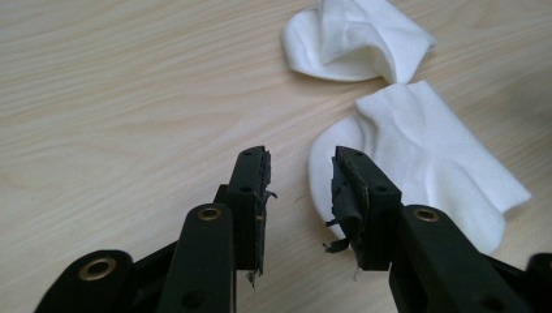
In terms of distance to the camera, between the spot at pixel (155,52) and the spot at pixel (175,192) the larger belongs to the spot at pixel (155,52).
In this image, the depth of the spot at pixel (417,110) is roughly fifteen centimetres.
Between the spot at pixel (250,37) and the spot at pixel (188,146), the one lying at greater depth is the spot at pixel (250,37).
The actual distance between the spot at pixel (188,146) and the spot at pixel (400,115) is close to eleven centimetres.
Measured from the camera, the spot at pixel (400,115) is fifteen centimetres away.
Measured point to point, the spot at pixel (250,37) and the spot at pixel (175,192) are twelve centimetres apart.
The actual distance between the spot at pixel (184,99) and the spot at pixel (155,52) is close to five centimetres.
The spot at pixel (184,99) appears at a camera distance of seventeen centimetres.
